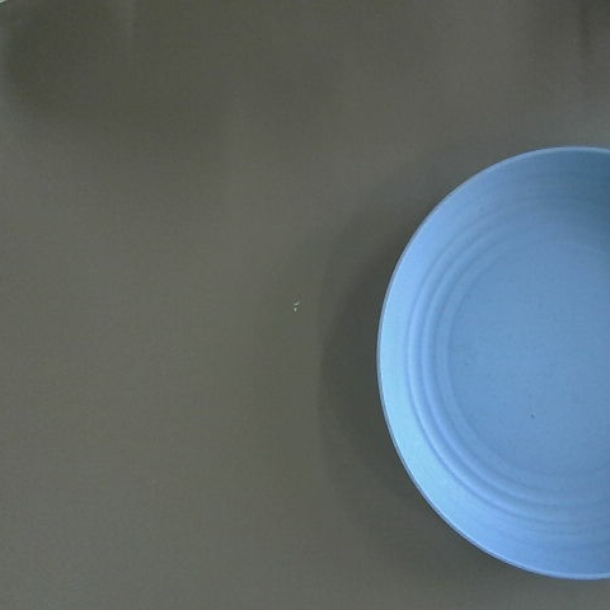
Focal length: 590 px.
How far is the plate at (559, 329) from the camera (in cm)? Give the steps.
Real size ≈ 22.3 cm
Edge pixels: (558, 149), (558, 576)
Size in the image = 576 − 149 = 427 px
Distance from the camera = focal length × real size / size in the image = 590 × 22.3 / 427 = 30.8 cm
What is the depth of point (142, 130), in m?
0.32
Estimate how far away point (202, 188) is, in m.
0.32
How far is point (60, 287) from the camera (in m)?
0.30
